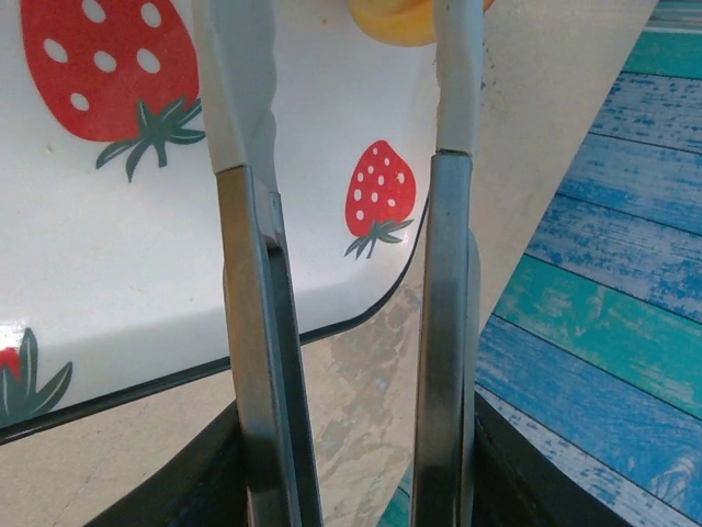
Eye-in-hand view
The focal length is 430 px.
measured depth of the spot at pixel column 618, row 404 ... 42.2 centimeters
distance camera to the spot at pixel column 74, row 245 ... 13.4 centimeters
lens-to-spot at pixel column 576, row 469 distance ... 42.7 centimeters
